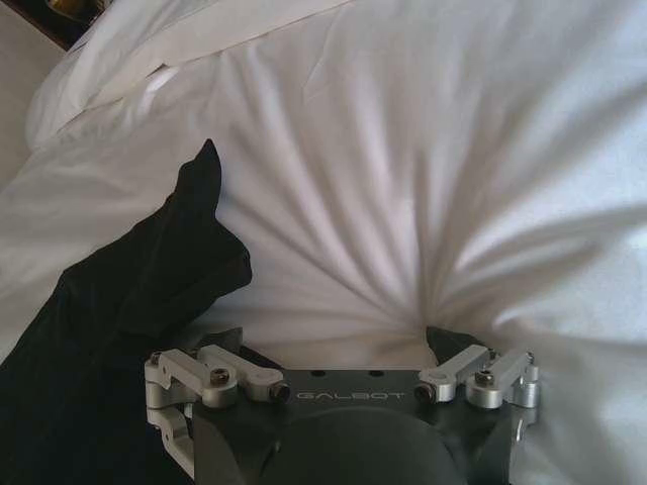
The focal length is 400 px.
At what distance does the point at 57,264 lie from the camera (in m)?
0.441

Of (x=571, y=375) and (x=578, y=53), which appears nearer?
(x=571, y=375)

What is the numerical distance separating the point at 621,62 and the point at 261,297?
8.41 inches

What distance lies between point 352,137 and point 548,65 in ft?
0.352

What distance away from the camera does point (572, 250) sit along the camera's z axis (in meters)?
0.169

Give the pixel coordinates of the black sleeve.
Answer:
[143, 293]

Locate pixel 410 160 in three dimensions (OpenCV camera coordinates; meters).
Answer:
(0.050, -0.046, 0.215)

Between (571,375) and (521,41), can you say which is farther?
(521,41)

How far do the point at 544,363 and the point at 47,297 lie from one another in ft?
1.510

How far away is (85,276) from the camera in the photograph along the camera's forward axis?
350 mm

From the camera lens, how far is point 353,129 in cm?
24.2

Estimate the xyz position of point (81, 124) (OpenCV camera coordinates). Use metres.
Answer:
(-0.512, -0.260, 0.844)

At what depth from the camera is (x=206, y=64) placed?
1.468ft

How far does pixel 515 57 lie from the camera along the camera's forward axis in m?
0.206

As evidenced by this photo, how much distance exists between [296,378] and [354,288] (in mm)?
80

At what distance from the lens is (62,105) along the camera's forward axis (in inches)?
34.08

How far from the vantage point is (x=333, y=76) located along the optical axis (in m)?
0.273

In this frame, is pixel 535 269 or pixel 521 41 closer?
pixel 535 269
